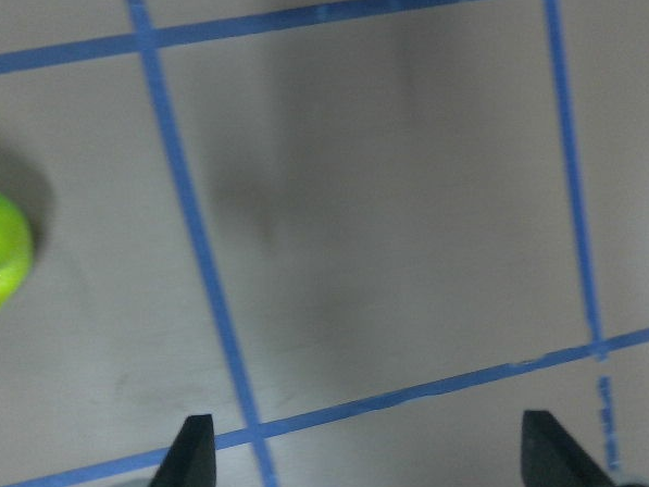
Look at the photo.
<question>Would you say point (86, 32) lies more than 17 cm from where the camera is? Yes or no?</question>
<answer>Yes.</answer>
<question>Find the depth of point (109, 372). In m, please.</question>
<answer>About 0.299 m.</answer>
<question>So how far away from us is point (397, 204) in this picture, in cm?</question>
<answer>About 30.8 cm.</answer>
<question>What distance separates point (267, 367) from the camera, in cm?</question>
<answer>About 31.3 cm.</answer>
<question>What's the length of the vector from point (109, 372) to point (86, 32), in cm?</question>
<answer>About 19.1 cm.</answer>
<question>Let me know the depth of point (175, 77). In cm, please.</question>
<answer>About 27.7 cm.</answer>
